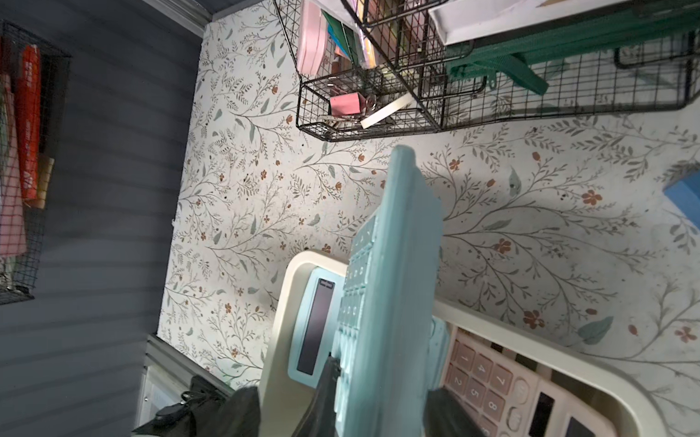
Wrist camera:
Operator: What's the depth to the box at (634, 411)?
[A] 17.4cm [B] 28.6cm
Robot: A
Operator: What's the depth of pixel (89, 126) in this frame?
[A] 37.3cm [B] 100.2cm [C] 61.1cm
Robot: C
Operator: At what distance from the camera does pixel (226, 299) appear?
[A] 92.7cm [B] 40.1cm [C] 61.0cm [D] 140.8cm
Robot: C
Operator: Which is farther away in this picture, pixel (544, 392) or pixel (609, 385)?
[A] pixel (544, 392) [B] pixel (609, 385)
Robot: A
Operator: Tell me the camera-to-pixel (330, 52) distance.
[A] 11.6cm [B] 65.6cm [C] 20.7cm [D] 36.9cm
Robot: D
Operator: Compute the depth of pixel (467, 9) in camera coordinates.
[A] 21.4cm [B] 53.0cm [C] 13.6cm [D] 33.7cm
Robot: A
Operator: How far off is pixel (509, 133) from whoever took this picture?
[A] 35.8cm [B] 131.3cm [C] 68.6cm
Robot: A
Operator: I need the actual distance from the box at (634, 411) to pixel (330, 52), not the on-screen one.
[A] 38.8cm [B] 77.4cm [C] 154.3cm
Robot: A
